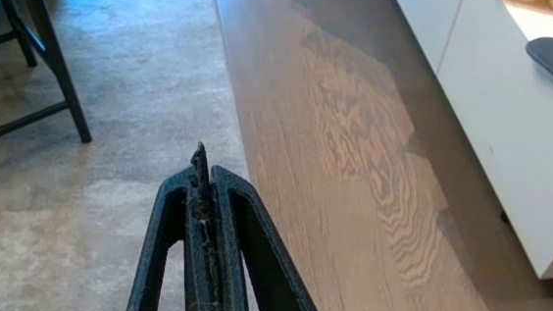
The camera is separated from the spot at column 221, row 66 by 1.78 metres.
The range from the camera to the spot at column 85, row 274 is 1.27 metres.
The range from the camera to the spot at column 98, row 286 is 1.26 metres.
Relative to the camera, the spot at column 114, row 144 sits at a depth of 1.54 metres.
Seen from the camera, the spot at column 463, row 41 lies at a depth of 1.48 metres.
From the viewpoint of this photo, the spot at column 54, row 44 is 1.37 metres away.
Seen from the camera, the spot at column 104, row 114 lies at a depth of 1.61 metres.
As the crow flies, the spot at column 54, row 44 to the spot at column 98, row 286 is 0.54 metres.
